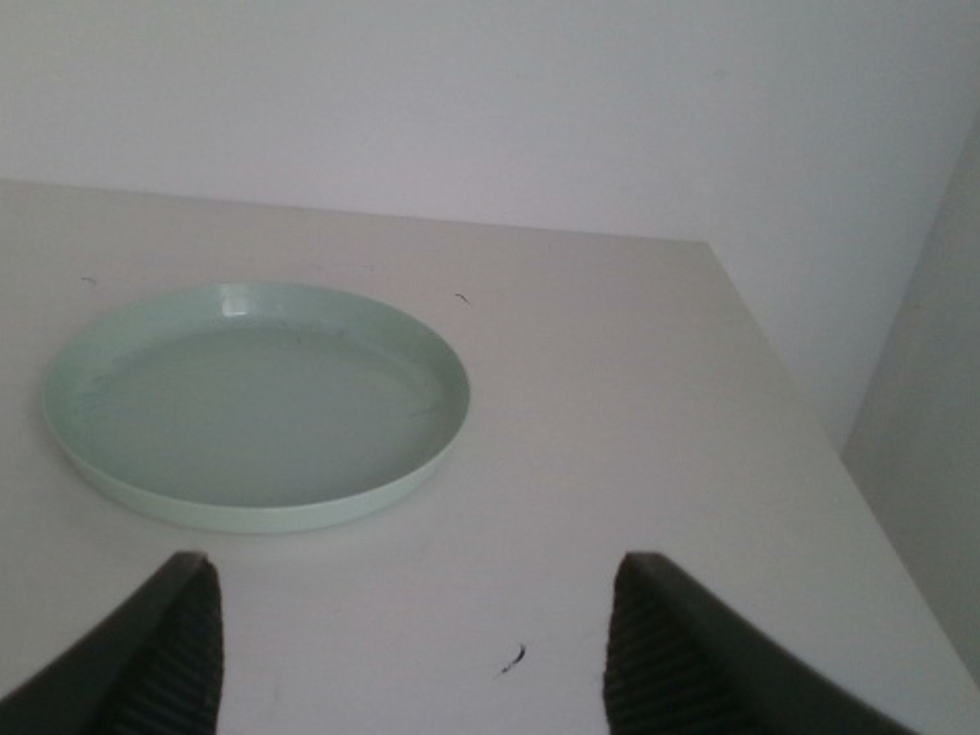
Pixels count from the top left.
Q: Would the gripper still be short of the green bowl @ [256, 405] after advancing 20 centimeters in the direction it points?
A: Yes
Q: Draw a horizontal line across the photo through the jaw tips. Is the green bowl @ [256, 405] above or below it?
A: Above
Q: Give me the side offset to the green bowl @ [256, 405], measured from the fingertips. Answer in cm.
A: Left 5.9 centimeters
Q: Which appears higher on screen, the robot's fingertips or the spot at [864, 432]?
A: The spot at [864, 432]
